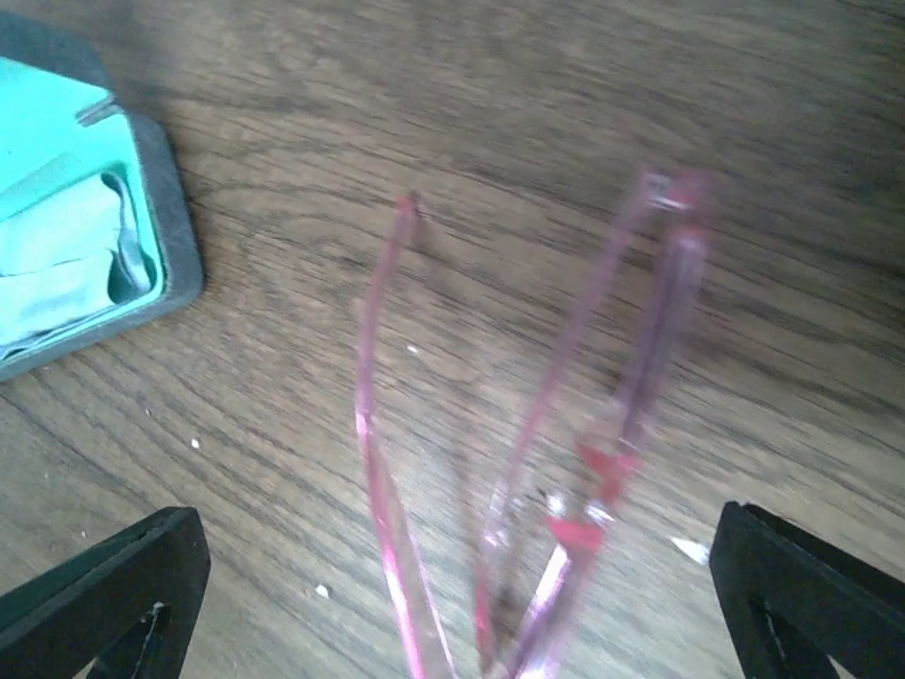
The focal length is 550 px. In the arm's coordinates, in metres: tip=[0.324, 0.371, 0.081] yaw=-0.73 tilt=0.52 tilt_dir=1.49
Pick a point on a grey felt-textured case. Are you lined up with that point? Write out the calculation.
Grey felt-textured case: pixel (33, 43)
Spot straight below the gripper: (534, 455)
Offset right in the picture ~ -0.129 m
Offset up in the picture ~ 0.114 m
Picture right, in the arm's axes = (cos(yaw), sin(yaw)) = (cos(-0.73), sin(-0.73)) = (0.745, -0.667)
Picture up, in the arm's axes = (-sin(yaw), cos(yaw)) = (0.667, 0.745)
Move = offset right * picture right + offset up * picture up = -0.129 * (0.745, -0.667) + 0.114 * (0.667, 0.745) = (-0.020, 0.171) m
Goal = tip + move = (0.324, 0.371) + (-0.020, 0.171) = (0.304, 0.542) m
Distance to move = sqrt((-0.020)**2 + 0.171**2) = 0.172 m
Lined up (within 0.02 m)? 0.172 >= 0.02, so no
